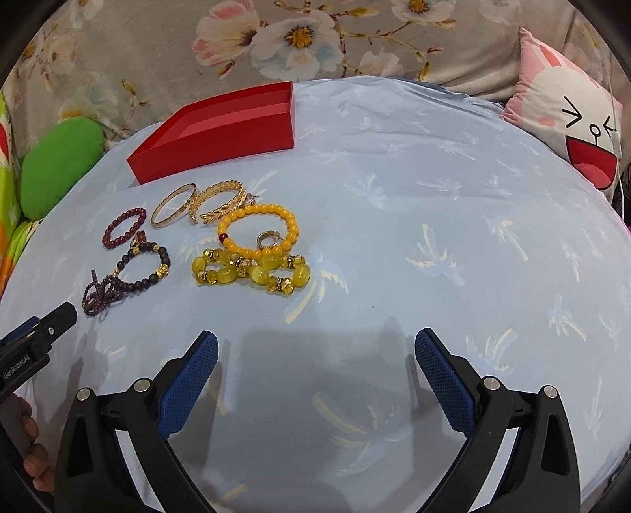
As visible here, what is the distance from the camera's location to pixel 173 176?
262mm

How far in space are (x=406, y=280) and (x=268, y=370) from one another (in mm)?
98

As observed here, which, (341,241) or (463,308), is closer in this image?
(463,308)

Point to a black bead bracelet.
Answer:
(146, 263)

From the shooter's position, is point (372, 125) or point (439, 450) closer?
point (439, 450)

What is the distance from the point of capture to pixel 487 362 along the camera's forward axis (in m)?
0.107

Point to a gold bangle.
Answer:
(174, 205)

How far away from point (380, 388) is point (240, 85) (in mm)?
693

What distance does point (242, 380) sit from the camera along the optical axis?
116mm

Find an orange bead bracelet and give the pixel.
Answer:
(256, 233)

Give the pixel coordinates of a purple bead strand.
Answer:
(99, 294)

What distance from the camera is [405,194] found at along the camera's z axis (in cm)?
20.3

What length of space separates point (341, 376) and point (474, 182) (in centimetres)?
23.9

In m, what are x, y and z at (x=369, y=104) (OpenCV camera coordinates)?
(0.098, -0.300, 0.379)

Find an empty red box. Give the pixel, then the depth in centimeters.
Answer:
[221,142], 24.8 centimeters

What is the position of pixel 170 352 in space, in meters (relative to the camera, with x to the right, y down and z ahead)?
(-0.092, 0.055, 0.127)

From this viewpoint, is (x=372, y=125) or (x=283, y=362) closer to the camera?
(x=283, y=362)

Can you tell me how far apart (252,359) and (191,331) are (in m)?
0.047

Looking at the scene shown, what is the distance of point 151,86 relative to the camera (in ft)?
1.328

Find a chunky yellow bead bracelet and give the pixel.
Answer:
(252, 268)

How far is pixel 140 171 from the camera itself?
257mm

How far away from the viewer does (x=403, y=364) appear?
11.5cm

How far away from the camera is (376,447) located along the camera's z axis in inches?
3.52
